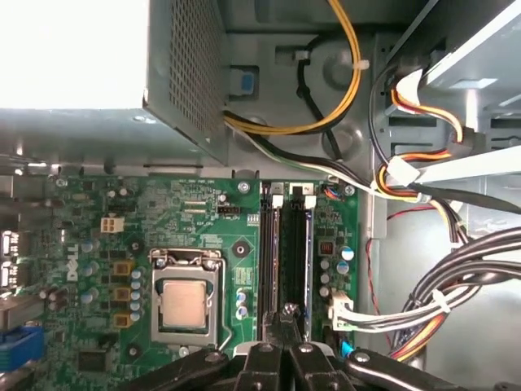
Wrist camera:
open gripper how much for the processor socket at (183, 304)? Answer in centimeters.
3.2
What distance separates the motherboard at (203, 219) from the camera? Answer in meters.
0.226
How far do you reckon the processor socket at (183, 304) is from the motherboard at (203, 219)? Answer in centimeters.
5.9
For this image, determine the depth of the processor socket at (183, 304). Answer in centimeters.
22.0
